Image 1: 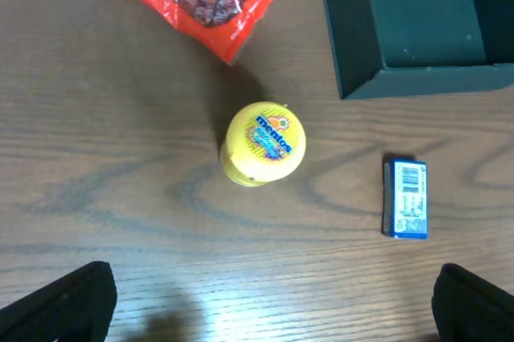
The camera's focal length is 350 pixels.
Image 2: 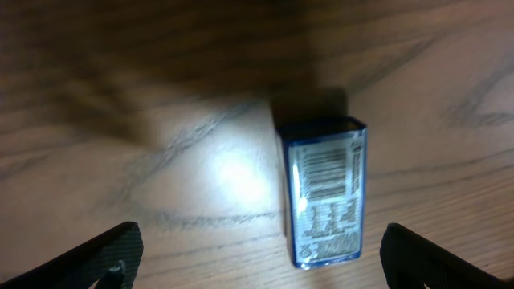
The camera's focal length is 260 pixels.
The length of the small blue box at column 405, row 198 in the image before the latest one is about 8.0 cm.
